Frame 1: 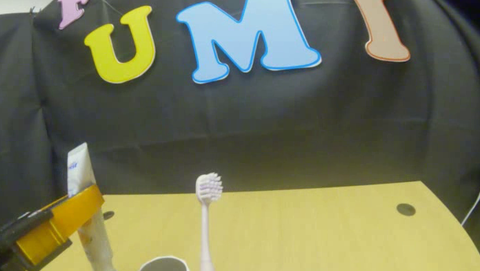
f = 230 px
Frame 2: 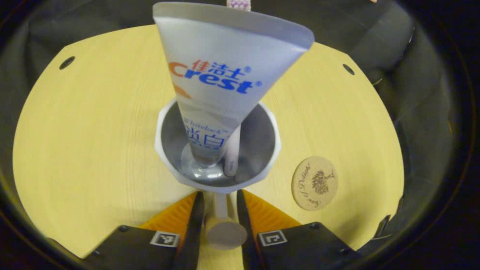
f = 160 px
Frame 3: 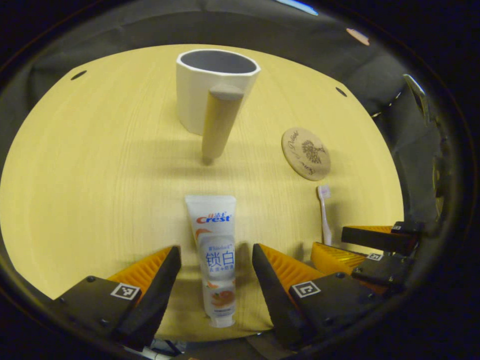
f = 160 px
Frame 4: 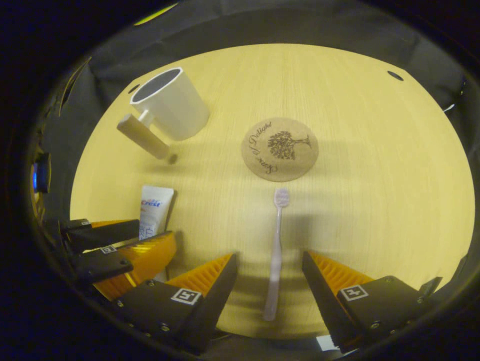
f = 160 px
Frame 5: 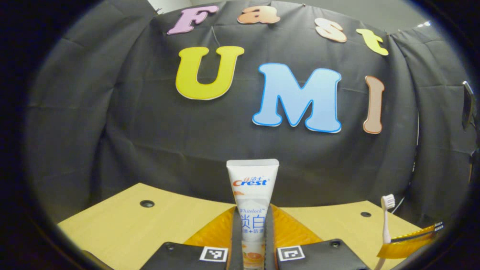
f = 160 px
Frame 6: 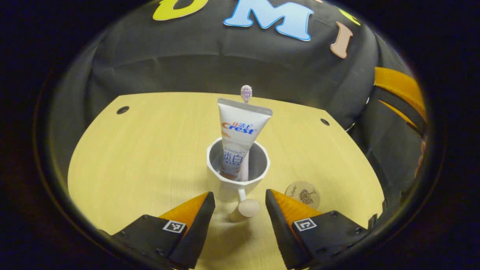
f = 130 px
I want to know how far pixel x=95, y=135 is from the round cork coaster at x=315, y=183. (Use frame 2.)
36.1 cm
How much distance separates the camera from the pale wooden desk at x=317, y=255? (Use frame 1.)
32.0 cm
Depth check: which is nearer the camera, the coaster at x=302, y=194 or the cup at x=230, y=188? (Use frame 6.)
The cup
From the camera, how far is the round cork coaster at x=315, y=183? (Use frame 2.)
22.4 cm
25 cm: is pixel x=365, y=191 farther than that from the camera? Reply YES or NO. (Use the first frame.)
YES
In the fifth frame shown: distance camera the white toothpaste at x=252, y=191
11.1 cm
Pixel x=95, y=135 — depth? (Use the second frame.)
16.4 cm
